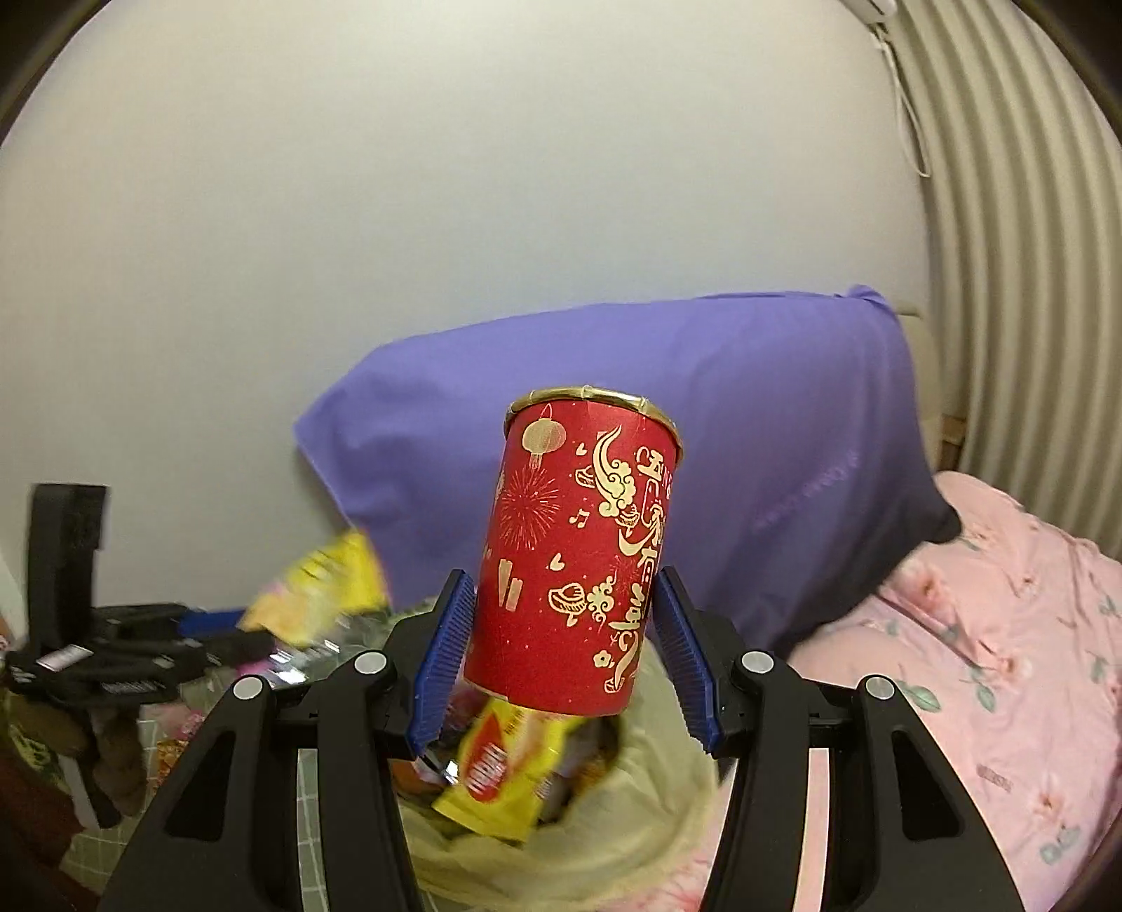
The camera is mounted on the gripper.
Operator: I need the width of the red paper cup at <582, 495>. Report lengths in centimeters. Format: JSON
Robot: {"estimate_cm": 4.6}
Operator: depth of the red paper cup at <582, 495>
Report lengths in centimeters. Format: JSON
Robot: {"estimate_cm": 10.7}
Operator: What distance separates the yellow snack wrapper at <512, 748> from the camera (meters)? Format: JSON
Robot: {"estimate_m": 0.221}
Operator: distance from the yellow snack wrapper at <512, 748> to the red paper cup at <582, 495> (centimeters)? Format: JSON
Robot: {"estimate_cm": 20.0}
